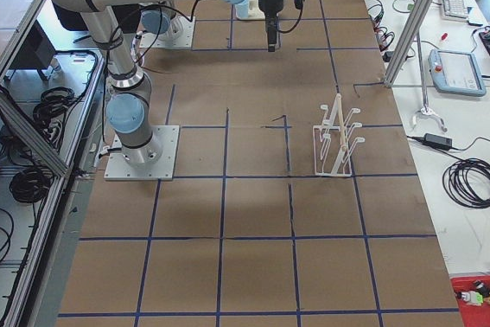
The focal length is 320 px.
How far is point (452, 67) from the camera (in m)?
1.529
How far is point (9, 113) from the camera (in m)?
1.531
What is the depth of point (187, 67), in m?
1.475
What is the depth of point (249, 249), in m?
1.043
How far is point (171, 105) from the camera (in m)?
1.360
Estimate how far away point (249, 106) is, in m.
1.356
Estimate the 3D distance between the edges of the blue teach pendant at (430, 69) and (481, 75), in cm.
23.9
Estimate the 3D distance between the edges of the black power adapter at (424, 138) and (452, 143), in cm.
10.9
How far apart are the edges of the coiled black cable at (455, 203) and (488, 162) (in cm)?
23.5
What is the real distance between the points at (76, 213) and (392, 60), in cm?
193.8
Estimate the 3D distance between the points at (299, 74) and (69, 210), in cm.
162.8
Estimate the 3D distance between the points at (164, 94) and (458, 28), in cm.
160.9
